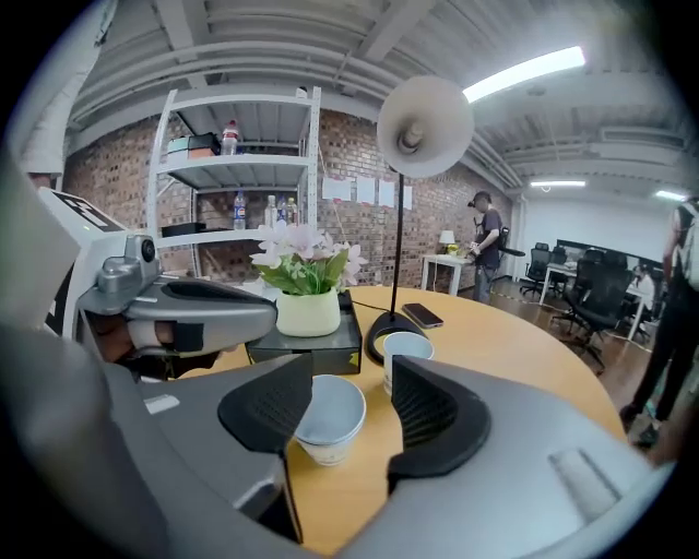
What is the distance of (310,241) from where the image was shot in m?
0.238

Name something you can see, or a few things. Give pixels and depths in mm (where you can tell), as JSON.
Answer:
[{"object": "phone", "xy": [422, 314], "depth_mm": 470}, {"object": "lamp", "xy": [424, 125]}]

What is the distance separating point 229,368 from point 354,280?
0.311 meters

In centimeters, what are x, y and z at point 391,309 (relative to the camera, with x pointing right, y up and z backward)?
(10.9, -10.1, -44.7)

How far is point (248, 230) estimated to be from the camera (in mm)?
767

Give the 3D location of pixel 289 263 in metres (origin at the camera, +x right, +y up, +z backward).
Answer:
(-0.091, 0.014, -0.229)

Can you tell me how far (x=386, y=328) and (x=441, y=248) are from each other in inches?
92.56

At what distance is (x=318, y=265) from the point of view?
0.282 meters

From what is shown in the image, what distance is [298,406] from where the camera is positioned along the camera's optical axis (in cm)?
9.7

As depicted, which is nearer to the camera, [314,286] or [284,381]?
[284,381]

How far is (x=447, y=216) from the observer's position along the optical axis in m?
2.229

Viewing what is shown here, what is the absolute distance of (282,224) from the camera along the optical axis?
0.812 ft

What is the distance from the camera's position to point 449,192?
216.5cm

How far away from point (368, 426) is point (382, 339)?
21.5 centimetres

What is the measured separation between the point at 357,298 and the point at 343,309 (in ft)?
0.818

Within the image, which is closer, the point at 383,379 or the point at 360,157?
the point at 383,379

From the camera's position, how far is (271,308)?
0.121 m
